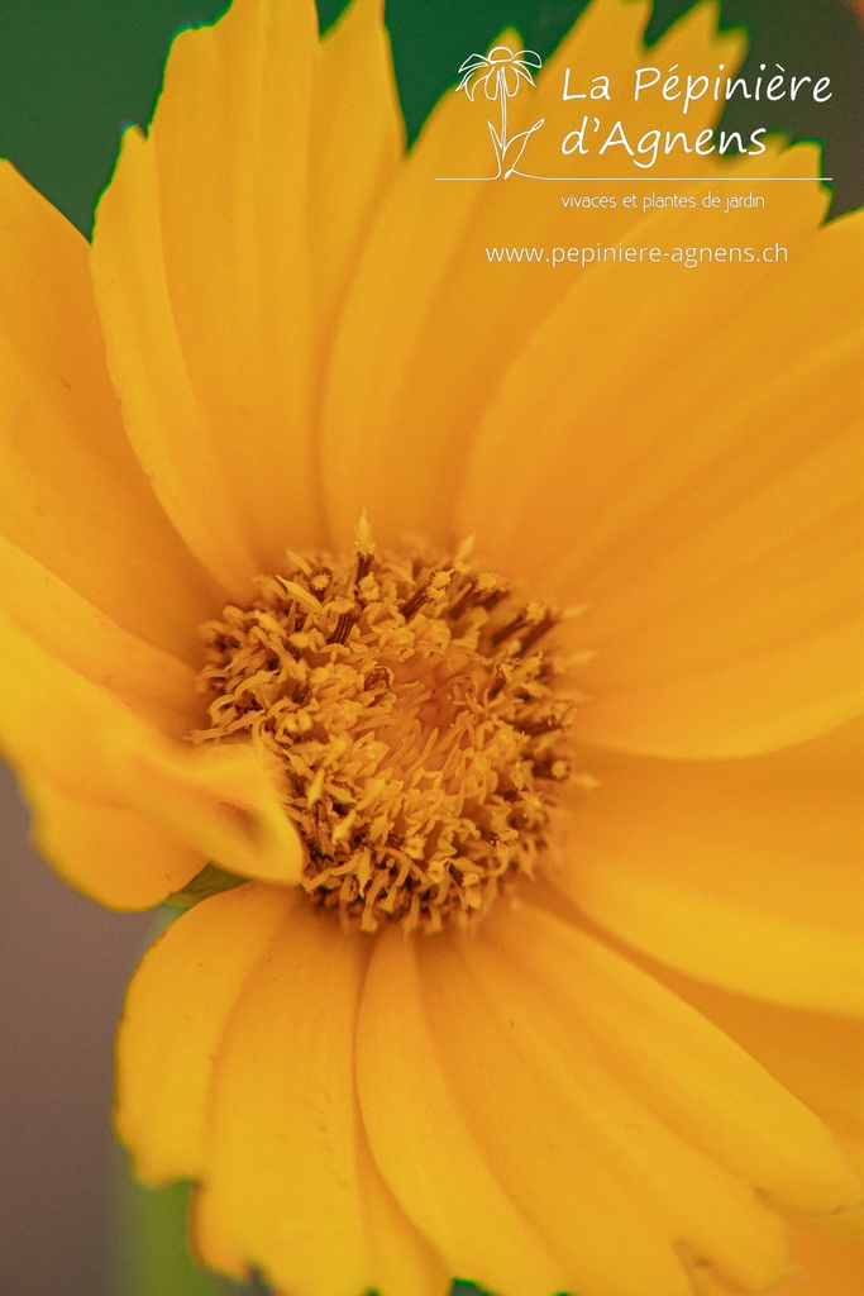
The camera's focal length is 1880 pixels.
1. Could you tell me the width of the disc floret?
0.6 inches.
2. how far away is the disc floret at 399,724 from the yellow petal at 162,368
0.6 inches.
